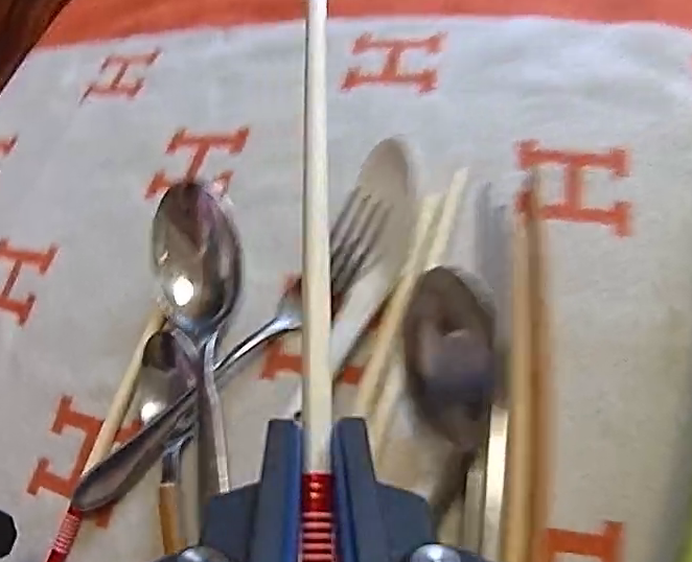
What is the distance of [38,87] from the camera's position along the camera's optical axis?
0.391 metres

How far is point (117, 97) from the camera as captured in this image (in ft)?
1.161

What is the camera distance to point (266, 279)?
256 mm

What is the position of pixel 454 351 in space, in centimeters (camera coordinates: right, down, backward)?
(3.2, 2.1, -18.8)

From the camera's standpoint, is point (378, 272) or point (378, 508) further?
point (378, 272)

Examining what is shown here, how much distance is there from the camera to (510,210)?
9.57 inches

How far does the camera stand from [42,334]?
0.890 ft

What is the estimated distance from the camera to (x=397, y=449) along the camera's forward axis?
0.675ft

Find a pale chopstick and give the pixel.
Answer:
(316, 178)

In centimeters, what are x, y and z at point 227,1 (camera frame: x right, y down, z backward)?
(-7.5, -18.0, -37.8)

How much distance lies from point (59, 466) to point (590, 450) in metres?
0.200

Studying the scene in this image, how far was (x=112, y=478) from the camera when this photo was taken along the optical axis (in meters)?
0.219

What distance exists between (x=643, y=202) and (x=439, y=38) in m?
0.139

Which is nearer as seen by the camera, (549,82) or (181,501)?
(181,501)

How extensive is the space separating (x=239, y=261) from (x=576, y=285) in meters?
0.130

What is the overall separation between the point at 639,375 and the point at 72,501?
8.23 inches

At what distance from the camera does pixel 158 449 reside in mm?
225

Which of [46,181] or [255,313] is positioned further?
[46,181]
